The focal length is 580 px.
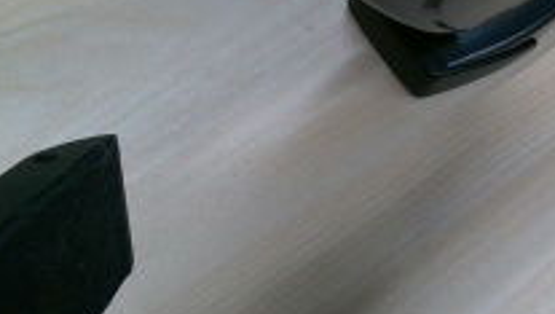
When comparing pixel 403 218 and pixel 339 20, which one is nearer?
pixel 403 218

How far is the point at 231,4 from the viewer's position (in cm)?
19.8

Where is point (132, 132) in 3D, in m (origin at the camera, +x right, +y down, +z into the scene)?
(-0.042, -0.007, 0.183)

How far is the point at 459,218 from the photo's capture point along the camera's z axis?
17.5cm

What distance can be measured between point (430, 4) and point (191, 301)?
102 millimetres

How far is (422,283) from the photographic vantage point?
169 mm

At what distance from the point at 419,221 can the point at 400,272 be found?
0.017 meters

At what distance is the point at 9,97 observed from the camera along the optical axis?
0.607 ft

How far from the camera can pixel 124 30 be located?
194 mm

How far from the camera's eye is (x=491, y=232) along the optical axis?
174mm

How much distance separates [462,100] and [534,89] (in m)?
0.028

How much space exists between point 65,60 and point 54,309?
124 mm

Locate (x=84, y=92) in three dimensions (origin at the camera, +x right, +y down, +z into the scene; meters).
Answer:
(-0.057, -0.019, 0.186)

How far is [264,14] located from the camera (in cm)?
19.7

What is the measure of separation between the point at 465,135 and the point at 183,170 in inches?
3.52

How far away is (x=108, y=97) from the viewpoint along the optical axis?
18.6cm

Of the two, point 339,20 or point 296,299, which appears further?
point 339,20

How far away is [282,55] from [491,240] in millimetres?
90

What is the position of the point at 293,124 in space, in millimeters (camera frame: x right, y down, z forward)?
(6, -10, 185)

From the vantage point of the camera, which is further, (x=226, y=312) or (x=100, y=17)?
(x=100, y=17)

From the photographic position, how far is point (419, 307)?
0.545 feet
